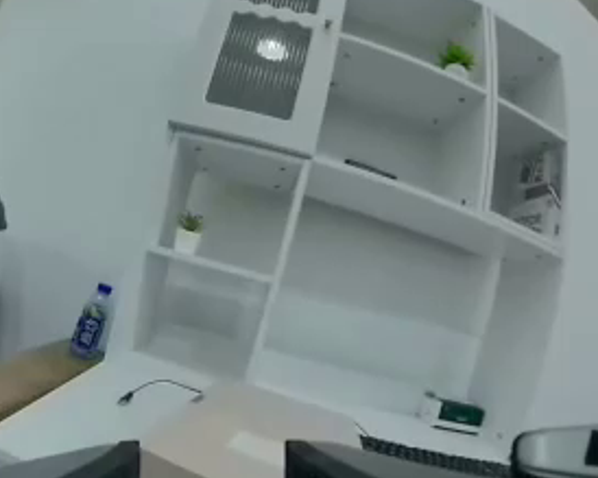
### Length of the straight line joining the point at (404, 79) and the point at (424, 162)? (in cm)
25.8

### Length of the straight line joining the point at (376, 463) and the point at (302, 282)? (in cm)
86.0

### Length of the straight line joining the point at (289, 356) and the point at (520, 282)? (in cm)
69.3

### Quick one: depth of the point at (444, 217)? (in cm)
78.8

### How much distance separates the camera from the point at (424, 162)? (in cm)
98.9

